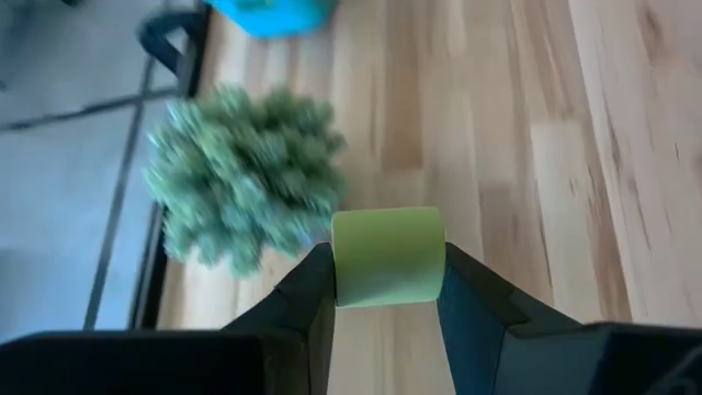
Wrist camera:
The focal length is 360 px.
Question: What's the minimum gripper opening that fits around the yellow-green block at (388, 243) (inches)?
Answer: around 1.1 in

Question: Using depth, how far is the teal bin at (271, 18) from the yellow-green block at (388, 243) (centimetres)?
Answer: around 37.3 cm

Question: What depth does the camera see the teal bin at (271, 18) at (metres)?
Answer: around 0.385 m

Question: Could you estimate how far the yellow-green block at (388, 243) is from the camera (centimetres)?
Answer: around 9.3 cm

